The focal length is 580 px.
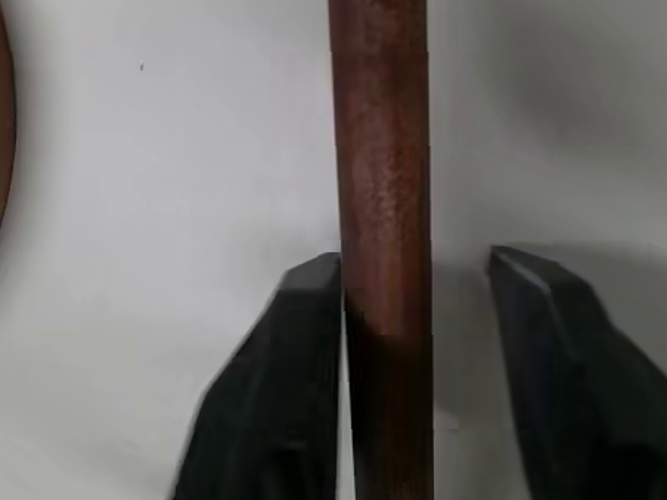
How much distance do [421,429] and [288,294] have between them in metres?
0.028

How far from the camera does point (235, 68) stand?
0.112 metres

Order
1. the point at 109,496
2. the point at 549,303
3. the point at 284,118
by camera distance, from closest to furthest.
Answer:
the point at 549,303
the point at 284,118
the point at 109,496

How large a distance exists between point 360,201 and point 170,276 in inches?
2.41

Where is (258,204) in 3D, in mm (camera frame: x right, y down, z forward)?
(-15, -9, 116)

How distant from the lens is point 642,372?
6.5cm

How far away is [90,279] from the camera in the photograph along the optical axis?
0.127 metres

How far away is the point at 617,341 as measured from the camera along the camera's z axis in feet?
0.223

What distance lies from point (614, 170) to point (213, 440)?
7.4 cm

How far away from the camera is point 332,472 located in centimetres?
7.4

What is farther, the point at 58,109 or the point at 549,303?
the point at 58,109

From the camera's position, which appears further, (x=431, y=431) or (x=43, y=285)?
(x=43, y=285)

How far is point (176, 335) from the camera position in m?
0.126

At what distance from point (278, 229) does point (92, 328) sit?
4.9 centimetres

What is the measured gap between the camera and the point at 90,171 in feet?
0.402

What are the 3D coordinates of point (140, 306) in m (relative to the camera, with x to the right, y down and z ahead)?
(-0.041, 0.012, 0.126)

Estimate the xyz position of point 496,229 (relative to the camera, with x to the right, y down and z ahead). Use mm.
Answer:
(28, -4, 98)

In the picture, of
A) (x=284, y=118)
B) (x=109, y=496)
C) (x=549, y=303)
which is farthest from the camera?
(x=109, y=496)

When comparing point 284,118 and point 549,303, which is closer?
point 549,303

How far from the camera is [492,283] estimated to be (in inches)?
3.63

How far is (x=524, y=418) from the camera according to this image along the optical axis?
0.274 feet

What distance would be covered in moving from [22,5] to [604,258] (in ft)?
0.402
